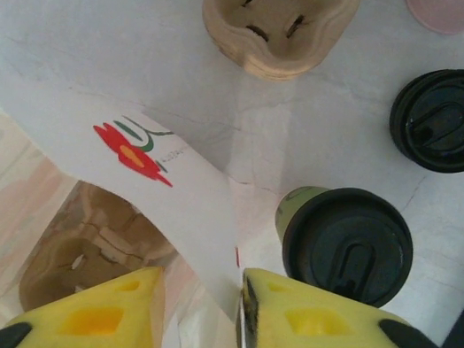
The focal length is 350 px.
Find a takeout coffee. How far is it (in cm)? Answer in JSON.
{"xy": [348, 246], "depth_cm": 22.7}
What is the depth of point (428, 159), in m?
0.310
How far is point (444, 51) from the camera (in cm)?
33.6
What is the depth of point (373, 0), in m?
0.335
